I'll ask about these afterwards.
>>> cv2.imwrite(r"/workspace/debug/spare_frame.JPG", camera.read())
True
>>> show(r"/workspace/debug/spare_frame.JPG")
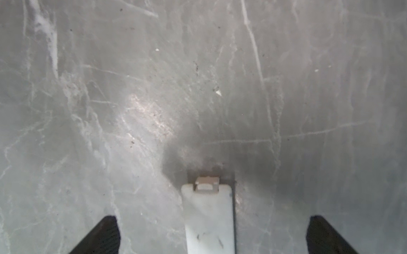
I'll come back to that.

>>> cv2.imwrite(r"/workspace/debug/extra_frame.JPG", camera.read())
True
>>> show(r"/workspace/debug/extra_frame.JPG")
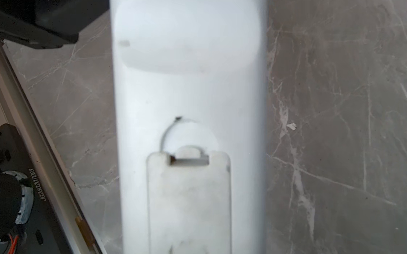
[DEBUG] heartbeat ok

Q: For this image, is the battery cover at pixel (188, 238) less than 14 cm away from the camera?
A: yes
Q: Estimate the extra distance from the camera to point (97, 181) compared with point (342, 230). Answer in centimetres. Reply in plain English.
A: The depth of point (97, 181) exceeds that of point (342, 230) by 9.0 cm.
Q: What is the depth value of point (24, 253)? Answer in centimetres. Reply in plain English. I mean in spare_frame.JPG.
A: The estimated depth of point (24, 253) from the camera is 16.3 cm.
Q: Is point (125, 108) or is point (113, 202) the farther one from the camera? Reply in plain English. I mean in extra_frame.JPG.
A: Between point (125, 108) and point (113, 202), the object deeper in the scene is point (113, 202).
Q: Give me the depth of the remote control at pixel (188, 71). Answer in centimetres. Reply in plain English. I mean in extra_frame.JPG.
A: The scene depth at the remote control at pixel (188, 71) is 7.2 cm.
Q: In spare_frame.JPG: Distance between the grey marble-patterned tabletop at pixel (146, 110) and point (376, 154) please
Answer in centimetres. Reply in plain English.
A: The Euclidean distance from the grey marble-patterned tabletop at pixel (146, 110) to point (376, 154) measures 11.4 cm.
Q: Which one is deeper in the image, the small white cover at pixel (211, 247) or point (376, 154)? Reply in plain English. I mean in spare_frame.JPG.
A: When point (376, 154) and the small white cover at pixel (211, 247) are compared by camera distance, the farther is the small white cover at pixel (211, 247).
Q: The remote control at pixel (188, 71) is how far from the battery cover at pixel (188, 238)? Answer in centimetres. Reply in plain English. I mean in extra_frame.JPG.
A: Measured in 3D, the distance from the battery cover at pixel (188, 238) to the remote control at pixel (188, 71) is 4.7 cm.
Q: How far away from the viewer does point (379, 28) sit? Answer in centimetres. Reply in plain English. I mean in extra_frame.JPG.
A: The distance between the lens and point (379, 28) is 20.3 cm.
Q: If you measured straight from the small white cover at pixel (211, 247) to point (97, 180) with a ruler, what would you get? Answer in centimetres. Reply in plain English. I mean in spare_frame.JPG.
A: The direct distance between the small white cover at pixel (211, 247) and point (97, 180) works out to 7.0 cm.
